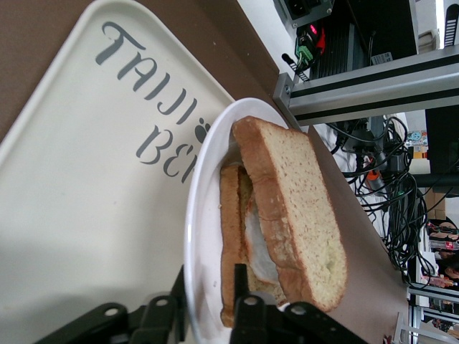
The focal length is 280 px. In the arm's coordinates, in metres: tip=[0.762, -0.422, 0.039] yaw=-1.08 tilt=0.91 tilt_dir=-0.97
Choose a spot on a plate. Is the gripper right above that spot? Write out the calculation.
Plate: at (203, 234)
Where the gripper would land: (207, 277)
Offset right in the image ≈ 0.003 m
Offset up in the image ≈ 0.025 m
Image right, in the arm's axes = (cos(yaw), sin(yaw)) = (cos(-1.08), sin(-1.08)) = (0.471, -0.882)
Image up, in the arm's axes = (-sin(yaw), cos(yaw)) = (0.882, 0.471)
Move = offset right × image right + offset up × image up = 0.003 × (0.471, -0.882) + 0.025 × (0.882, 0.471) = (0.023, 0.009) m
Target = tip + move = (0.762, -0.422) + (0.023, 0.009) = (0.785, -0.413) m
Distance to move = √(0.023² + 0.009²) = 0.025 m
Lined up (within 0.02 m)? 0.025 ≥ 0.02, so no
